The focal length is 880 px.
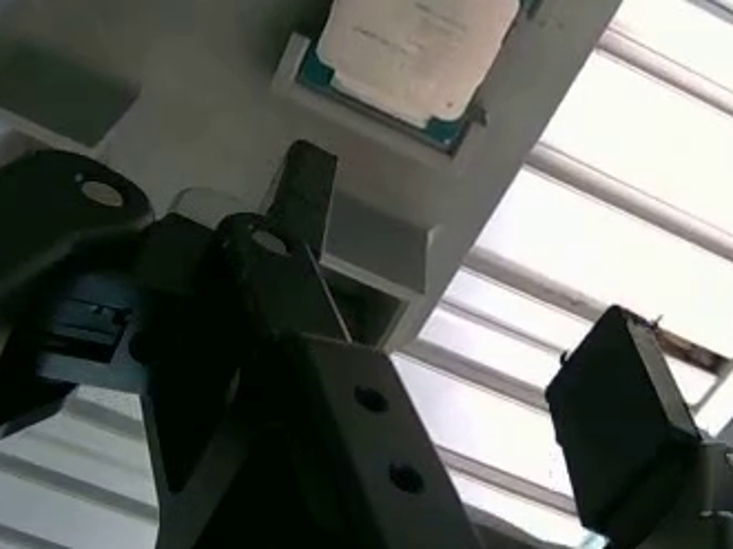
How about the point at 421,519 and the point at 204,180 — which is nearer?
the point at 421,519

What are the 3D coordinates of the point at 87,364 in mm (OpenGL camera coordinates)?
(-32, -10, -103)

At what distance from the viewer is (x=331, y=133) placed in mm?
259

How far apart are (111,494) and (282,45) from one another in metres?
0.197

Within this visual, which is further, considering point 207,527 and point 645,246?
point 645,246

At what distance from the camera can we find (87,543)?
1.185 ft

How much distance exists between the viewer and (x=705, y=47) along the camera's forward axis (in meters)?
0.244

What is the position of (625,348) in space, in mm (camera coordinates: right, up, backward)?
(41, -12, -137)

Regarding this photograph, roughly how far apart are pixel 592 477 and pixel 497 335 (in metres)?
0.166

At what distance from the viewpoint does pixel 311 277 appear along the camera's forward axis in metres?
0.110

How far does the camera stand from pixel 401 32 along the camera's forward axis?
0.227 meters

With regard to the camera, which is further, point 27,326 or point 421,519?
point 27,326

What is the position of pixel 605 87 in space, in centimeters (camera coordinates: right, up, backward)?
(6.9, 5.4, -25.1)

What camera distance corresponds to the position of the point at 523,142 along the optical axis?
0.255 meters

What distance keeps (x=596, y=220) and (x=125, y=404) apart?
18.1cm

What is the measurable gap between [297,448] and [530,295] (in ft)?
0.702

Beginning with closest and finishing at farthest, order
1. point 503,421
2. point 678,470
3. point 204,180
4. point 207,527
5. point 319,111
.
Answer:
point 207,527, point 678,470, point 319,111, point 204,180, point 503,421

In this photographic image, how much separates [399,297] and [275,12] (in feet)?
0.278

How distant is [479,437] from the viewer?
31.8 cm

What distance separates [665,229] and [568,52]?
69 millimetres

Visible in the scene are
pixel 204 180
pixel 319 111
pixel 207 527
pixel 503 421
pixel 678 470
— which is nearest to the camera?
pixel 207 527

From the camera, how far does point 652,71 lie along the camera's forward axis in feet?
0.817

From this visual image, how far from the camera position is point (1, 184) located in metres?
0.099
